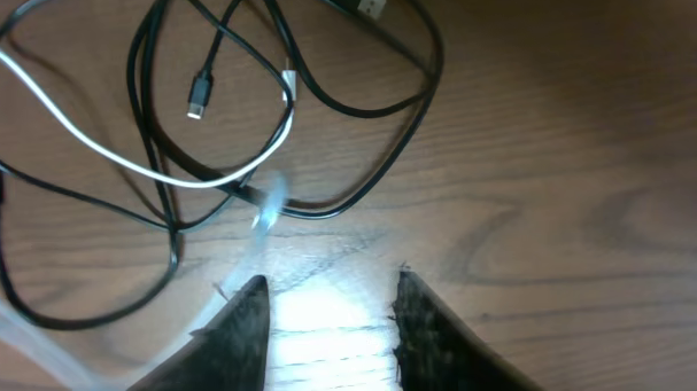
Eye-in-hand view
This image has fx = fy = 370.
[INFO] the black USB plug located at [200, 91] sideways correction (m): 0.075 to the left
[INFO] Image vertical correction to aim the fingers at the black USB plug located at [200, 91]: up
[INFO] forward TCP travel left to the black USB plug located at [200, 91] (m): 0.148
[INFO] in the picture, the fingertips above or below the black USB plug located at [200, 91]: below
